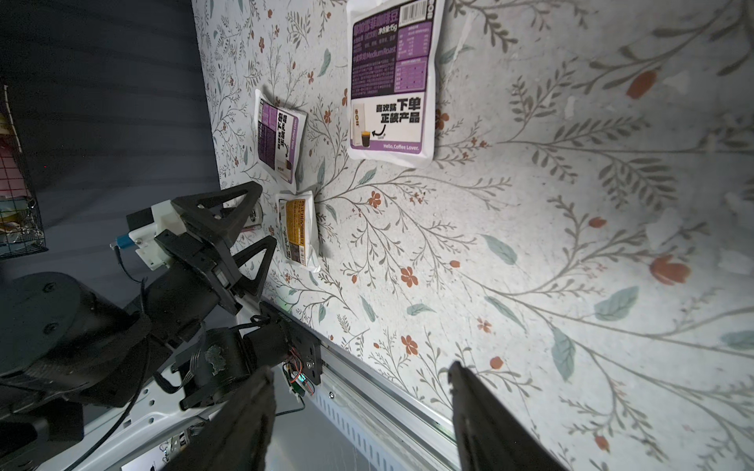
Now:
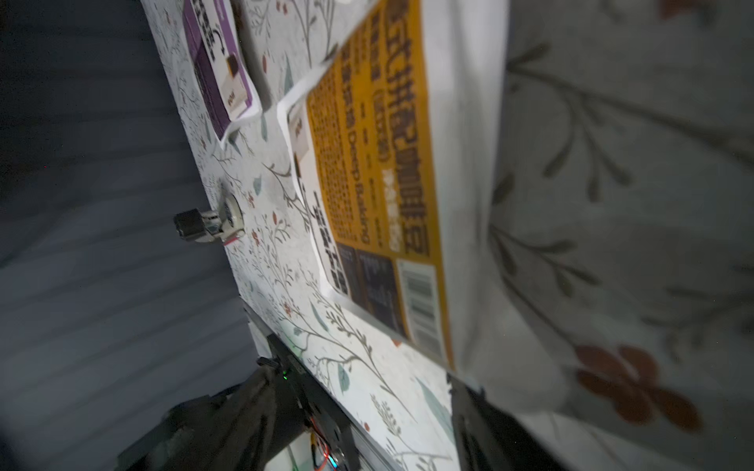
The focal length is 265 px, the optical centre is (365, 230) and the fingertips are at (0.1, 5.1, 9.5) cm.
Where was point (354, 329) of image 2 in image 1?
[334, 280]
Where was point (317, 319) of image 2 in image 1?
[311, 279]
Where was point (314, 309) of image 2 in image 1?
[311, 274]
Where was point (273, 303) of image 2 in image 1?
[274, 276]
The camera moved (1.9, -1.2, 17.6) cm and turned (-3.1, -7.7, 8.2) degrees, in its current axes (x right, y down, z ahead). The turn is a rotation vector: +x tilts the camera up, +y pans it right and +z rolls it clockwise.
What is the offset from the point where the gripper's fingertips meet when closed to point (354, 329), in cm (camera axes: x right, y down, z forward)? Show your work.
In image 1: (334, 280)
Lens distortion: small
Without the rotation = (334, 280) rotated by (3.1, 7.7, -8.2) degrees = (376, 266)
Disparity in y = 266 - 329 = -63 px
Pixels from centre = 266 - 230 = 36 px
Depth = (focal length × move down - pixels from centre × move ahead) / disparity = (265 × (-1.2) - 36 × 17.6) / (-63) = (-318 - 633.6) / (-63) = -951.6 / (-63) = 15.1 cm
Right of the camera ≈ -0.6 cm
Down from the camera ≈ 5.2 cm
From the fingertips = (right, down, depth) - fingertips = (-0.6, 5.2, 15.1) - (0.1, 5.1, 9.5) = (-0.7, 0.1, 5.6) cm
Is that point where the fingertips would close? no
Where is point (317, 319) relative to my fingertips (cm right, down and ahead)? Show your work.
In image 1: (311, 279)
Lens distortion: small
Without the rotation = (311, 279) rotated by (3.1, 7.7, -8.2) degrees = (354, 268)
Disparity in y = 268 - 319 = -51 px
Pixels from centre = 268 - 230 = 38 px
Depth = (focal length × move down - pixels from centre × move ahead) / disparity = (265 × (-1.2) - 38 × 17.6) / (-51) = (-318 - 668.8) / (-51) = -986.8 / (-51) = 19.3 cm
Right of the camera ≈ -3.5 cm
Down from the camera ≈ 6.1 cm
From the fingertips = (right, down, depth) - fingertips = (-3.5, 6.1, 19.3) - (0.1, 5.1, 9.5) = (-3.6, 1.0, 9.8) cm
Is that point where the fingertips would close? no
